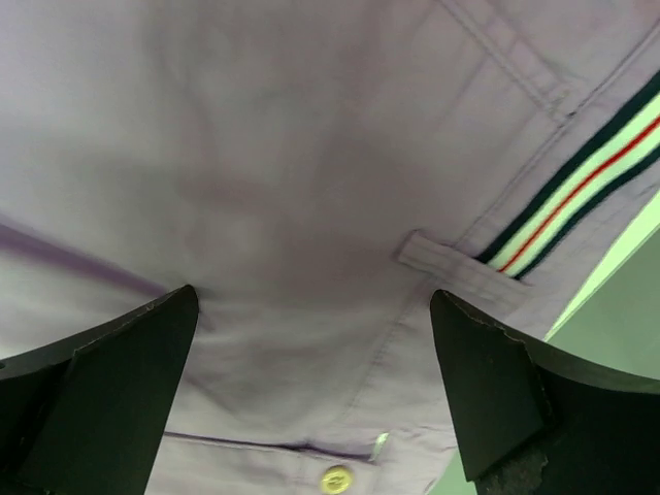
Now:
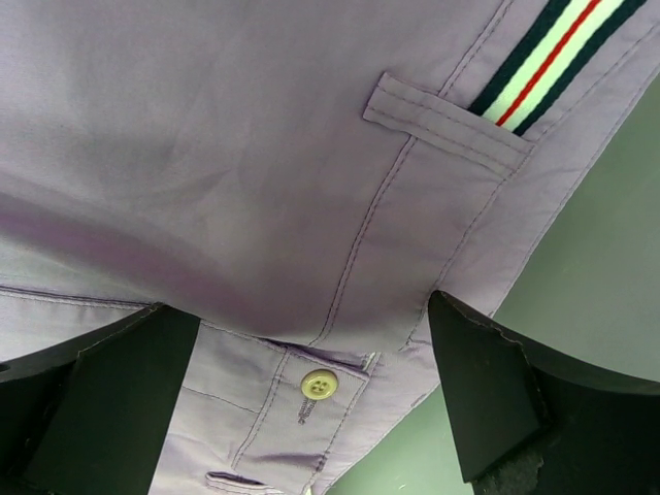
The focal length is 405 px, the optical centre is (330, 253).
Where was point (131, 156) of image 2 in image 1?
[294, 301]
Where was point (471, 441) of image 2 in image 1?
on the gripper
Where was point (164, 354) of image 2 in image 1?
on the gripper
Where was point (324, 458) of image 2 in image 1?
out of view
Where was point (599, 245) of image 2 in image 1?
hidden
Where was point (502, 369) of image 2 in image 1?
on the gripper
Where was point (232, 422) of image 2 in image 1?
out of view
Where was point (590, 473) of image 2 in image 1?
on the gripper
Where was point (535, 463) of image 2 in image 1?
on the gripper
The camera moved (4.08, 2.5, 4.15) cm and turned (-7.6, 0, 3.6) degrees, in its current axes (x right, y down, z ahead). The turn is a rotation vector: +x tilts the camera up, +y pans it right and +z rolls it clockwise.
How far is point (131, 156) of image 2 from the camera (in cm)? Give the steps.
In image 1: (294, 301)
Lens distortion: small
Without the rotation = (294, 301) rotated by (7.6, 0, -3.6) degrees = (296, 249)
Parallax in x = 296 - 131 = 165 px
Pixels from centre = 296 - 330 = -34 px
Depth = (focal length * move right - pixels from centre * move ahead) / parallax = (405 * 4.08 - (-34) * 4.15) / 165 = (1652.4 - (-141.1)) / 165 = 1793.5 / 165 = 10.9 cm
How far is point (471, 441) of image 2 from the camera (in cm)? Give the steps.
In image 1: it moves with the camera, so can't triangulate
Estimated depth ≈ 10.6 cm
